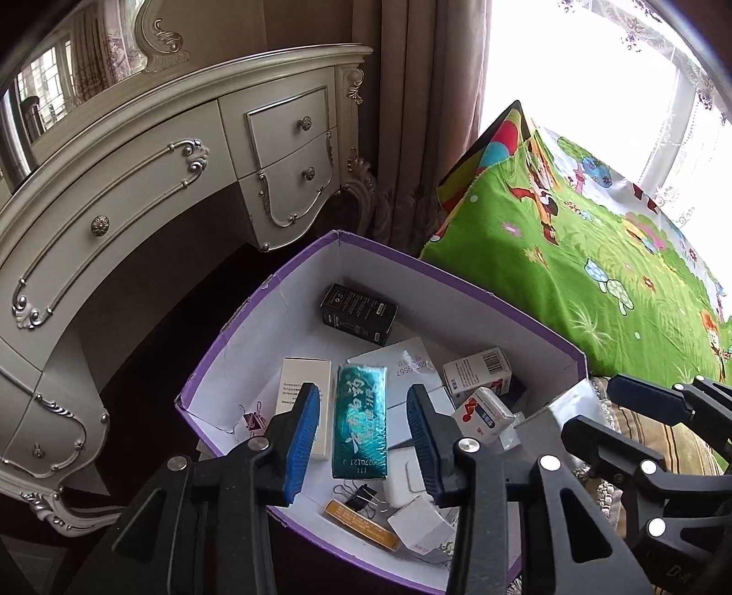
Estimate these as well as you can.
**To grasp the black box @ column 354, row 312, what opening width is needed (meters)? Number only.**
0.050

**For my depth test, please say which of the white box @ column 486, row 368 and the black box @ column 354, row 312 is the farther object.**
black box

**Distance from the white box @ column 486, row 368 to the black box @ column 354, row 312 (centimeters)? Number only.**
15.9

